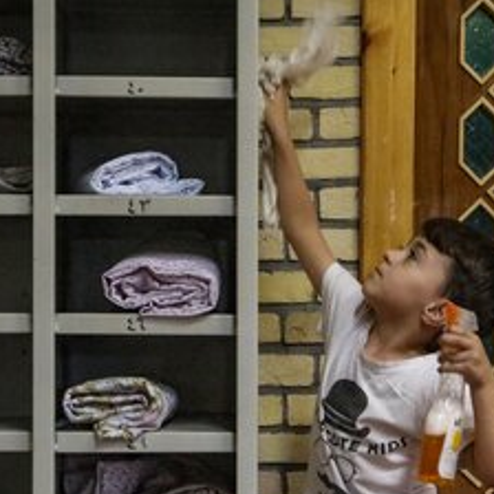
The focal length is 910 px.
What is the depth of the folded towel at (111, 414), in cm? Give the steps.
Endpoints: (60, 405), (177, 405)
Real size ≈ 26.0 cm
Apparent size = 177 - 60 = 117 px
Distance from the camera = focal length · real size / apparent size = 910 · 26.0 / 117 = 202.2 cm
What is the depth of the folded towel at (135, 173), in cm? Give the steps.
Endpoints: (80, 181), (204, 181)
Real size ≈ 27.4 cm
Apparent size = 204 - 80 = 124 px
Distance from the camera = focal length · real size / apparent size = 910 · 27.4 / 124 = 201.1 cm
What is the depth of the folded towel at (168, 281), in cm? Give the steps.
Endpoints: (101, 285), (222, 285)
Real size ≈ 26.3 cm
Apparent size = 222 - 101 = 121 px
Distance from the camera = focal length · real size / apparent size = 910 · 26.3 / 121 = 197.8 cm
